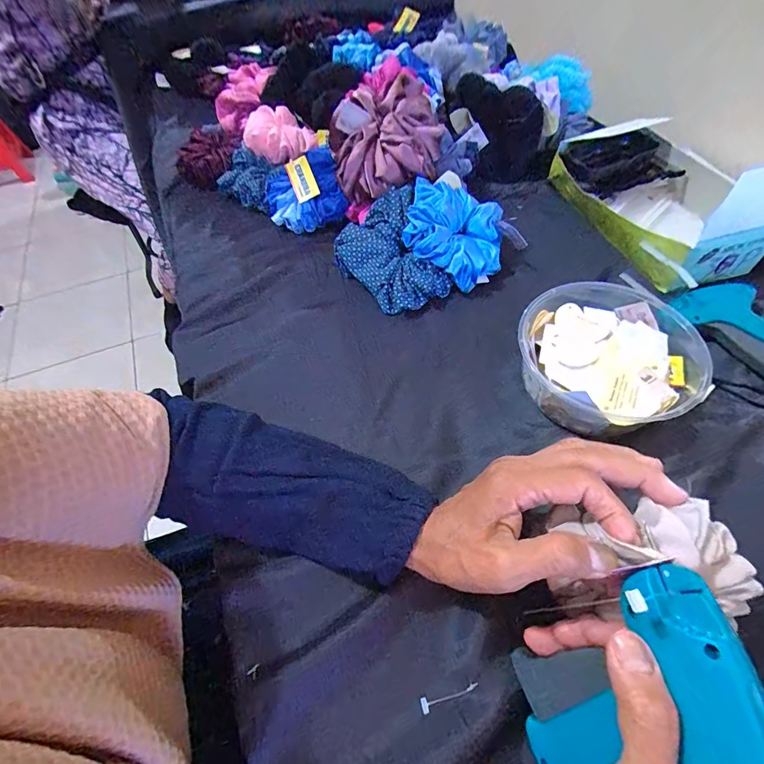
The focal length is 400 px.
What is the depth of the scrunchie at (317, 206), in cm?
52.9
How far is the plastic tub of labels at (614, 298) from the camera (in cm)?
35.4
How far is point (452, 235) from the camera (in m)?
0.428
